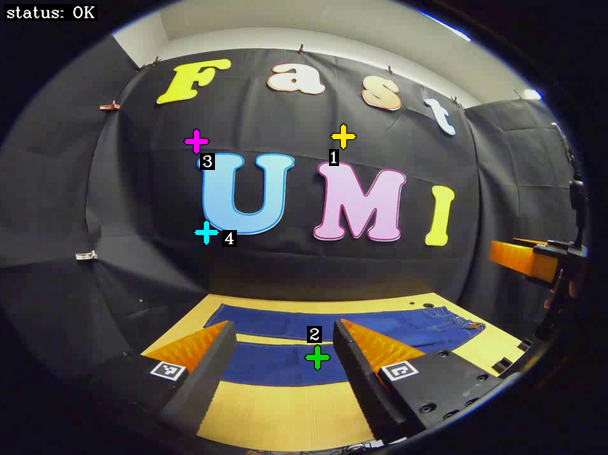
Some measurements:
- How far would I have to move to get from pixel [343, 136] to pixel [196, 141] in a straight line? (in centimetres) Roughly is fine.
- approximately 56 centimetres
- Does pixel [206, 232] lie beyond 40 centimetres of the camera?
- yes
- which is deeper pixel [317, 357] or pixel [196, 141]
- pixel [196, 141]
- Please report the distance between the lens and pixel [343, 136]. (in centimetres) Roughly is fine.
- approximately 70 centimetres
